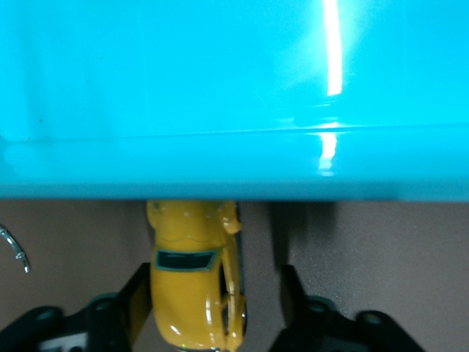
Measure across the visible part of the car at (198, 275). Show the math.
Physical span: about 4.4 cm
Edges: (150, 278), (240, 273)
Apparent span = sqrt((240 - 150)^2 + (278 - 273)^2) = 90 px
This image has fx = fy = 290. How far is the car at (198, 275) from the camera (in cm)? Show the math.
Depth = focal length * physical span / apparent span = 290 * 4.4 / 90 = 14.2 cm
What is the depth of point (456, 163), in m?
0.102
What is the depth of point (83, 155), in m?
0.141
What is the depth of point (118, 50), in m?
0.160
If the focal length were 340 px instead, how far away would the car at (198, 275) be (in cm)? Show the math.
Depth = focal length * physical span / apparent span = 340 * 4.4 / 90 = 16.6 cm
